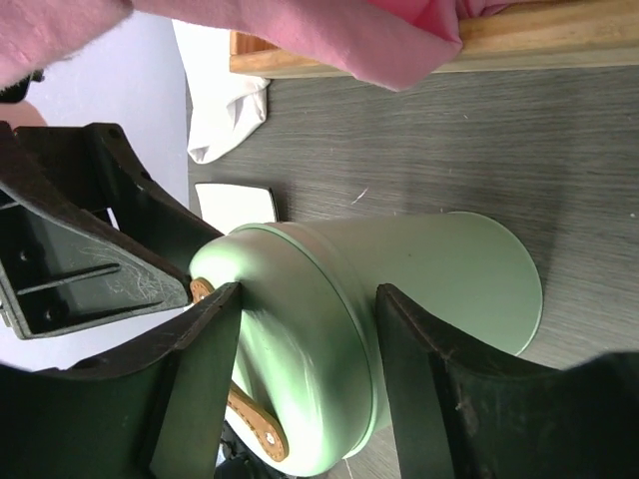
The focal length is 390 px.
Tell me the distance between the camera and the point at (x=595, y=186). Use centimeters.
Maybe 20 centimeters.

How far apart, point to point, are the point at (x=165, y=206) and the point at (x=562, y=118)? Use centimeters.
I get 22 centimeters.

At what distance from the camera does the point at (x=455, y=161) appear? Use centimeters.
The depth is 26 centimeters.

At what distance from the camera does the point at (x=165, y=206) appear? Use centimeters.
Its depth is about 22 centimeters.

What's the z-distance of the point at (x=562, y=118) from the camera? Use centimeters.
Around 21 centimeters.

